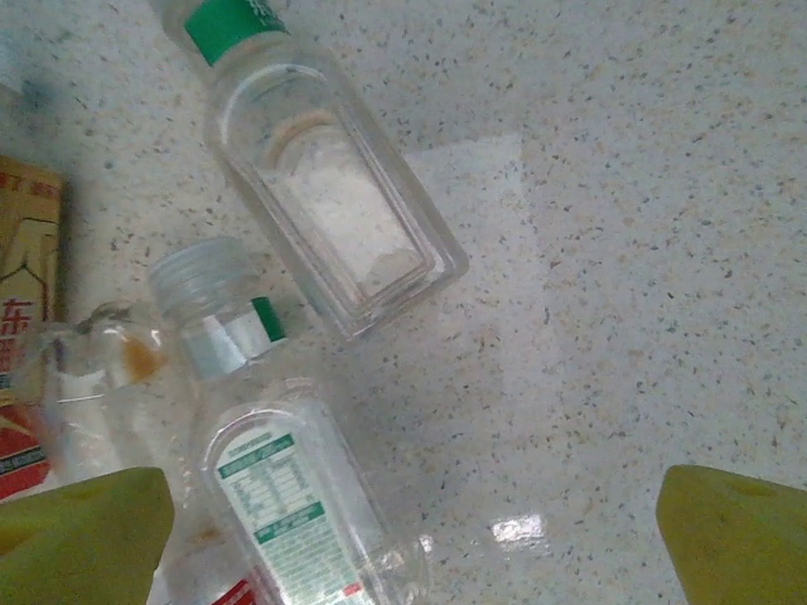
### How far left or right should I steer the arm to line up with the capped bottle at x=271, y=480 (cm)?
Looks like 4.8 cm left.

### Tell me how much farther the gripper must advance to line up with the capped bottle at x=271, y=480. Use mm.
Roughly 58 mm ahead of the tips.

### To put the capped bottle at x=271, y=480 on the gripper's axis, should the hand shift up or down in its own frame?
It's down.

